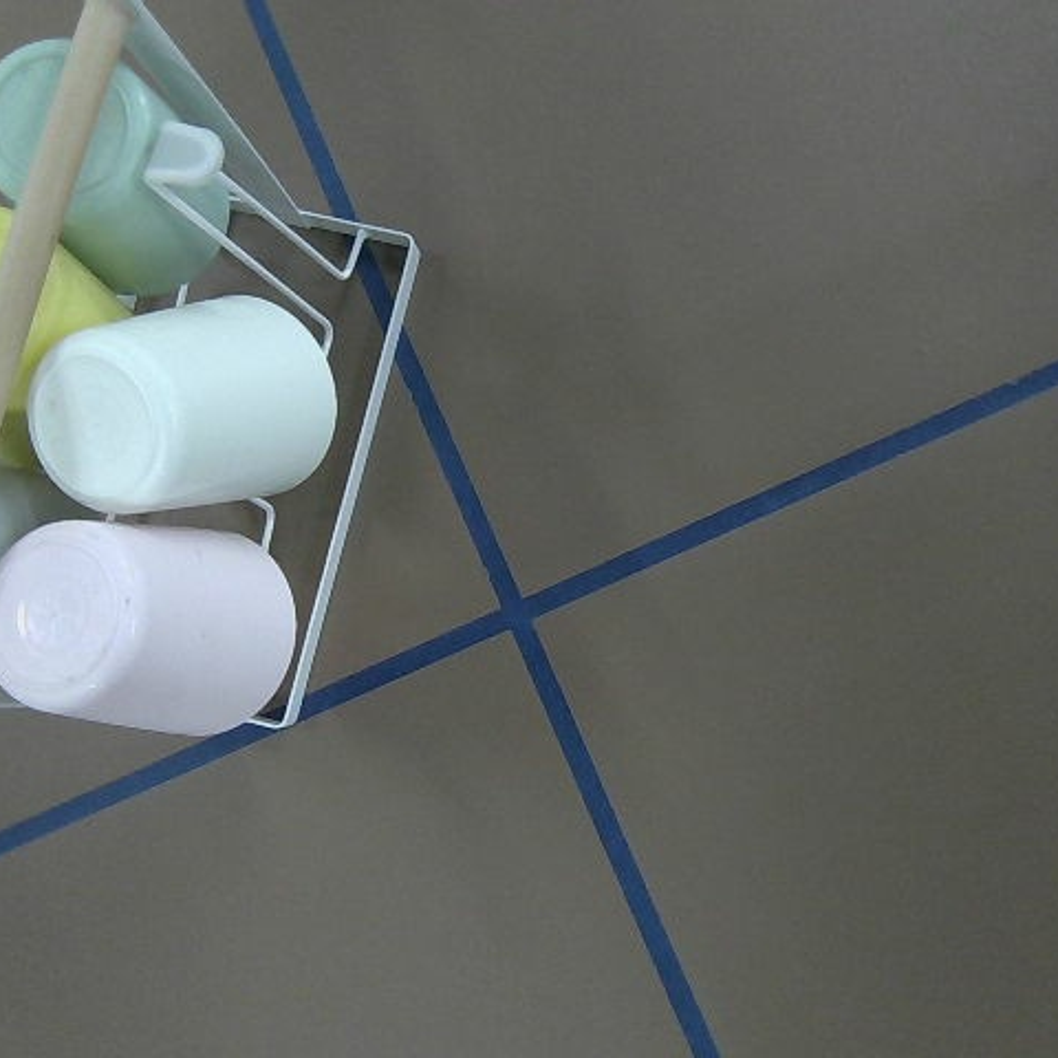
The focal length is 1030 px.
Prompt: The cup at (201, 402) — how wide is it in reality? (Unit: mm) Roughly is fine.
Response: roughly 62 millimeters

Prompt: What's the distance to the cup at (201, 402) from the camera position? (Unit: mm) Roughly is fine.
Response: roughly 317 millimeters

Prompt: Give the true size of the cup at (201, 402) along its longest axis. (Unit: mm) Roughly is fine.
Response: roughly 101 millimeters

